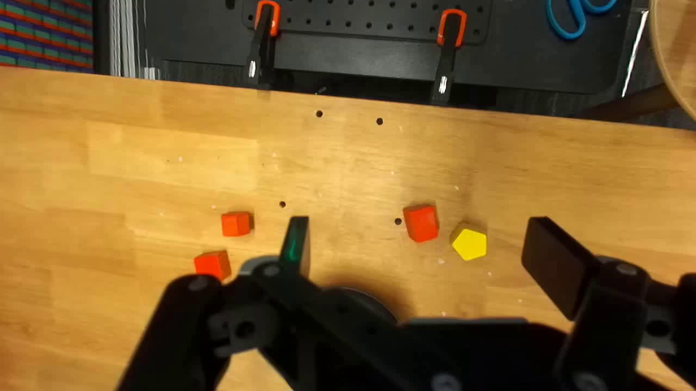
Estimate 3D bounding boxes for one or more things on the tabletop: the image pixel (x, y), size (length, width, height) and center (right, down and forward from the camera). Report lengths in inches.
1. red block: [421, 222], [1.6, 1.5, 1.4], [3.6, 1.3, 19.7] in

